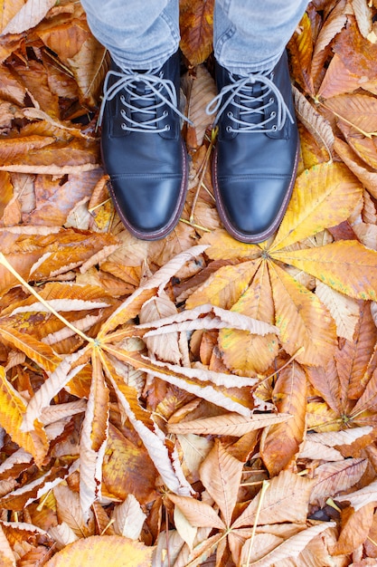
how far between the spot at pixel 316,385 and the black leather boot at 254,150
Measure in cm. Just the number.
Answer: 32.0
How far is the spot at pixel 332,349 located from the orange leaf at 291,428 in cm? Just the number.
Answer: 11.6
What is the depth value of the orange leaf at 291,428 in cm? Just the number.
Answer: 86.6
How far does the camera sit from the yellow leaf at 248,343 in cm? Just the number.
Answer: 85.9
Is distance camera to the palmate leaf at 94,437 smaller than 50 centimeters? True or false?
Answer: False.
